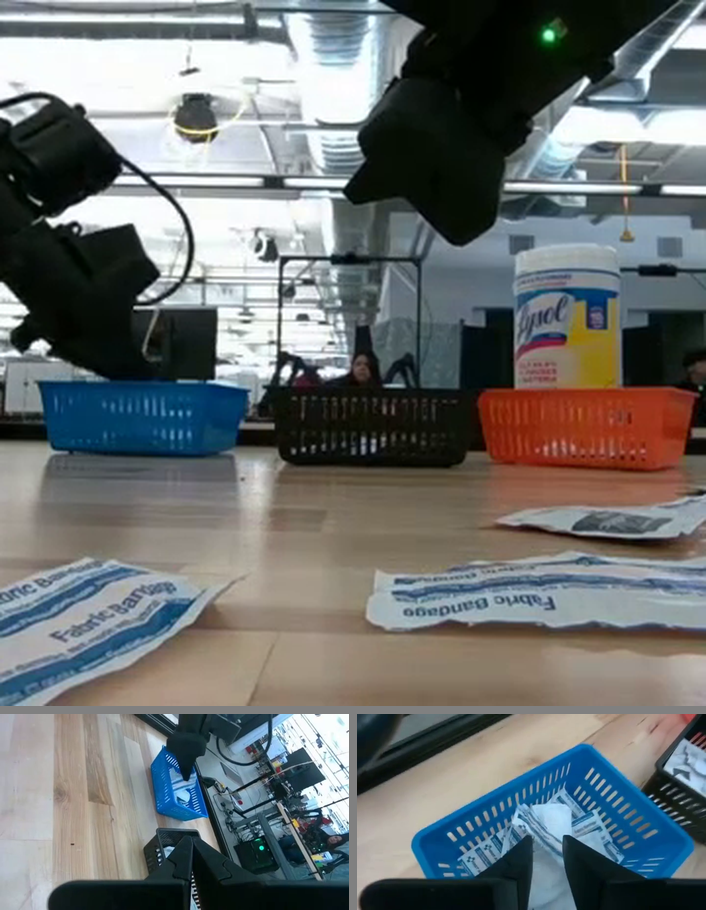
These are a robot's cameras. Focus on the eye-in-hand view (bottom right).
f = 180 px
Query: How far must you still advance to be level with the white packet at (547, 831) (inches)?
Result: 1.1 inches
